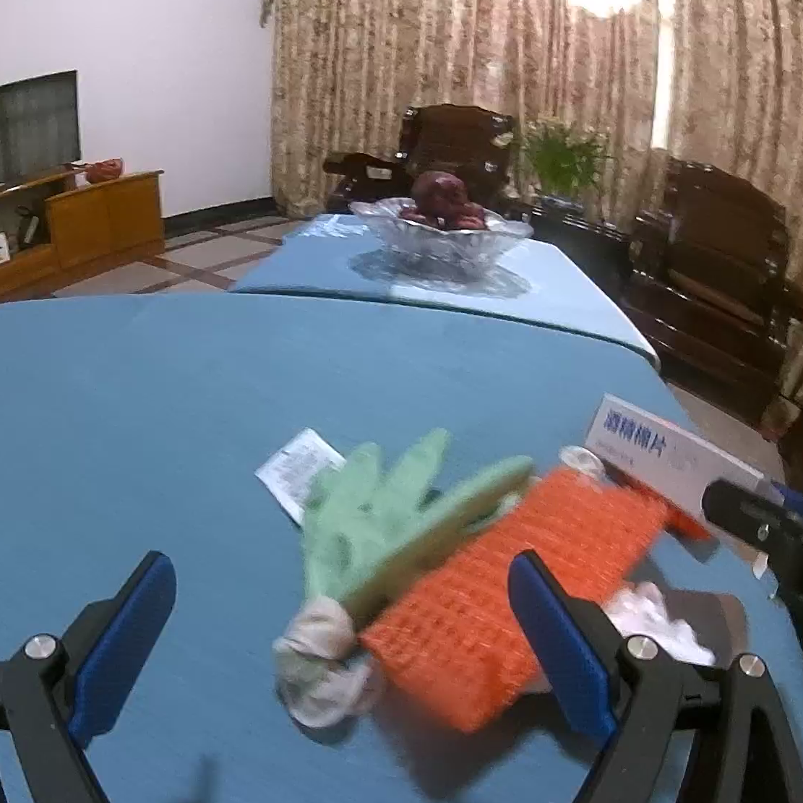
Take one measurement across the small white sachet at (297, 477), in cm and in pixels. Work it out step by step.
Real span ≈ 4.7 cm
Edge pixels: (276, 499), (330, 445)
Span in the image = √((330 - 276)² + (499 - 445)²) = 76 px
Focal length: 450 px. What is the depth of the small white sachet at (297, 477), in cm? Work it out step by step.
Distance = focal length × real span / span in the image = 450 × 4.7 / 76 = 27.8 cm
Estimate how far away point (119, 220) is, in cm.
236.2
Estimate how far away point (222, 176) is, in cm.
313.7
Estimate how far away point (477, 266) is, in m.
0.576
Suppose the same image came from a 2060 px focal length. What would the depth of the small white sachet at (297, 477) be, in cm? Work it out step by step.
Distance = focal length × real span / span in the image = 2060 × 4.7 / 76 = 127.4 cm
